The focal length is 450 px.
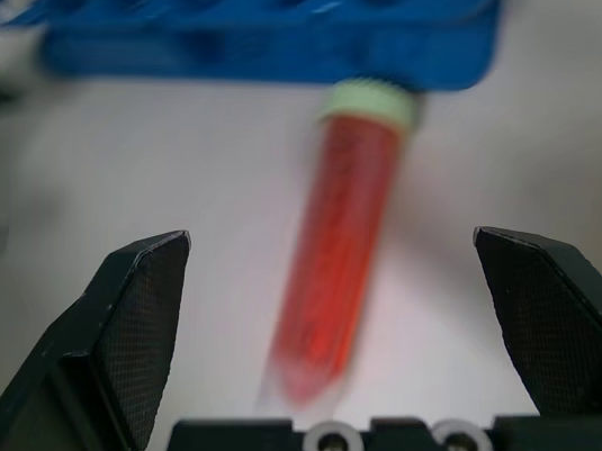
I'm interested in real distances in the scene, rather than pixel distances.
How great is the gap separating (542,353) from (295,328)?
0.286 ft

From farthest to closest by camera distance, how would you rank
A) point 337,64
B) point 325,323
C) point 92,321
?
point 337,64 > point 325,323 > point 92,321

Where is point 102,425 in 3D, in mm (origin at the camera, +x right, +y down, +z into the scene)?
(-30, 30, 66)

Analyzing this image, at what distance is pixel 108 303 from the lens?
68 mm

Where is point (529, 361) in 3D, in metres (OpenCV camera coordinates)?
(0.043, 0.026, 0.084)

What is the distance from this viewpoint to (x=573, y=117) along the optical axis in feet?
0.530

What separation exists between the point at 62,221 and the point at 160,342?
0.572ft

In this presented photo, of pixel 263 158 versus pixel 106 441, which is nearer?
pixel 106 441

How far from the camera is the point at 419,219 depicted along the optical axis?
170mm

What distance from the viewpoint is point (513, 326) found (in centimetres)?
8.9

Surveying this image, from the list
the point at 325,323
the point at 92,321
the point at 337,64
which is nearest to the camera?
the point at 92,321

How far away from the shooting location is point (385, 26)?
0.530 feet

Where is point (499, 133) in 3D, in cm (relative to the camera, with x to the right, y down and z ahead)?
(7.5, -3.5, 16.8)

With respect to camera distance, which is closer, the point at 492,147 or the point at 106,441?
the point at 106,441

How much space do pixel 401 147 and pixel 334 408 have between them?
0.329 feet

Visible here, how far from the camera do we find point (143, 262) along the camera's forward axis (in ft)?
0.259

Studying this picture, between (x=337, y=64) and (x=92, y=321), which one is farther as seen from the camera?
(x=337, y=64)

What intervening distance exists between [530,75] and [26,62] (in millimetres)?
274

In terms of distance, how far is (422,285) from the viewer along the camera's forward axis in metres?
0.164

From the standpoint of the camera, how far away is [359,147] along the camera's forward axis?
0.520 ft

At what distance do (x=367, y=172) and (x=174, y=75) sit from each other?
125 mm

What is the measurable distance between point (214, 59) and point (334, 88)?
0.059 meters

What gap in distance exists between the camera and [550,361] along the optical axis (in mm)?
76
